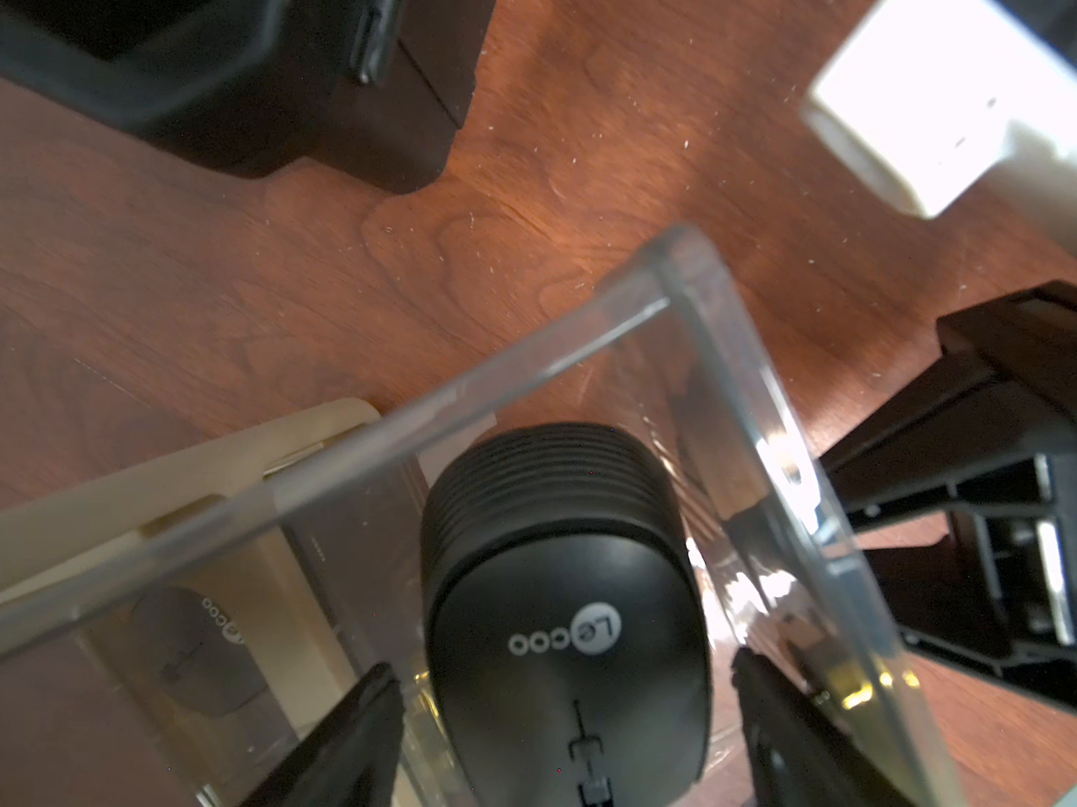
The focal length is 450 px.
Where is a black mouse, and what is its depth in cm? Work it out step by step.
Position in the image: (565, 623)
Endpoints: (425, 623), (701, 610)
Size in pixels = sqrt((701 - 425)^2 + (623 - 610)^2) = 276 px
Actual size ≈ 5.3 cm
Depth = focal length * actual size / size in pixels = 450 * 5.3 / 276 = 8.6 cm
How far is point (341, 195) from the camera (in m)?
0.18
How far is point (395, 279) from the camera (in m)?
0.19
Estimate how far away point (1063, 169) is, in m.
0.07
